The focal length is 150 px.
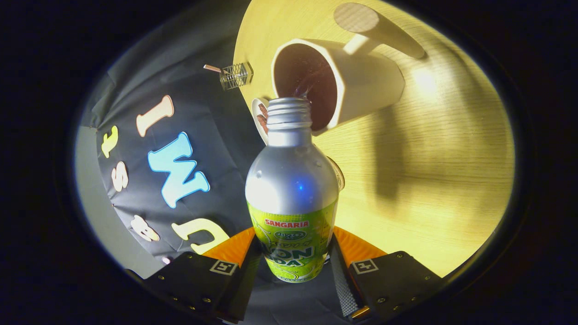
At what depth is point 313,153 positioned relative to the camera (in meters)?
0.09

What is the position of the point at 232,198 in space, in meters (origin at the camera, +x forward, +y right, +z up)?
(0.670, -0.273, -0.193)

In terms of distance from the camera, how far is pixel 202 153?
2.099ft

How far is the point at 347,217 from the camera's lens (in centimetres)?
34.5

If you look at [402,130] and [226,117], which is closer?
[402,130]

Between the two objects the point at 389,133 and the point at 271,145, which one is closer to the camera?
the point at 271,145

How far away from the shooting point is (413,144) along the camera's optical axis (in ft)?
0.43

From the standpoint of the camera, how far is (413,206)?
15.8 cm

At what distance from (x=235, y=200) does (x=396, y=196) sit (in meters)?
0.67

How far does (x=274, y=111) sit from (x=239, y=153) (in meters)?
0.64

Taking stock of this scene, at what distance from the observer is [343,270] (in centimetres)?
6.3

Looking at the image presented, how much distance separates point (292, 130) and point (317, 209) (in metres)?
0.05

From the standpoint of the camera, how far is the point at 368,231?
0.28 metres

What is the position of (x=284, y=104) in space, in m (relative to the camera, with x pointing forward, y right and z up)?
(0.081, -0.003, 0.039)

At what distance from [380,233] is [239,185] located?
61.6 centimetres

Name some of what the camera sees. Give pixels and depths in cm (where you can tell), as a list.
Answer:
- white mug (364, 81)
- round wooden coaster (340, 174)
- wooden table (434, 180)
- small white dish (259, 117): 50.9 cm
- silver aluminium bottle (291, 189): 7.8 cm

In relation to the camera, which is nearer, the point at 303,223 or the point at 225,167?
the point at 303,223

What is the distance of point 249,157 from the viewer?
69.8 cm
